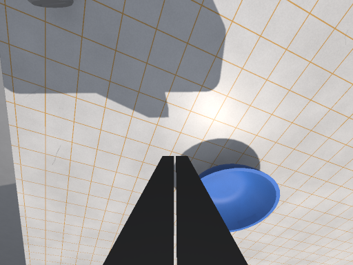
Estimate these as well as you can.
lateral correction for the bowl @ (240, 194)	right
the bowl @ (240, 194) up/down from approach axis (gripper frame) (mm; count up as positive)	-70
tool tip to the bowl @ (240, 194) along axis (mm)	32
